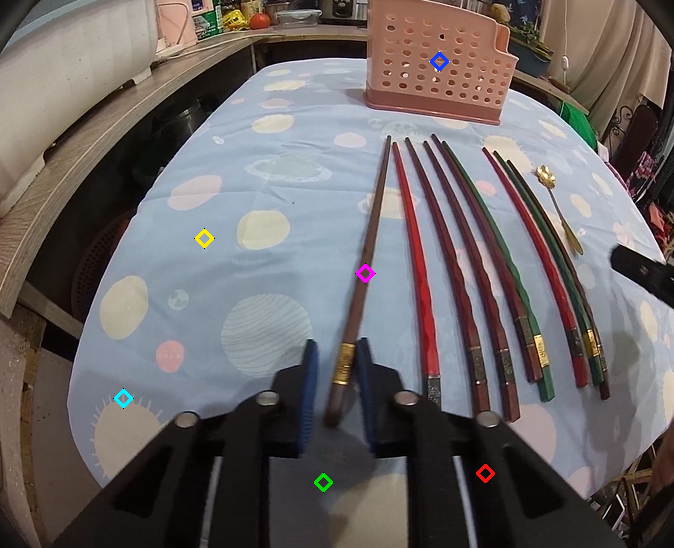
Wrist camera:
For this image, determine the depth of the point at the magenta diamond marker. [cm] 15.0 cm
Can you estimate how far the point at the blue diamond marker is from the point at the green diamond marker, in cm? 36.5 cm
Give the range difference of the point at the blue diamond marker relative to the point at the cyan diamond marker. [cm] 10.7 cm
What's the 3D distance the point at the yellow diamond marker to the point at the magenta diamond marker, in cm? 10.8 cm
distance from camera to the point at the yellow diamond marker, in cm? 16.5 cm
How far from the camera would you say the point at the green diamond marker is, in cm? 9.3 cm
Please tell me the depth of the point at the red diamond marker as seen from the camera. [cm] 4.6 cm
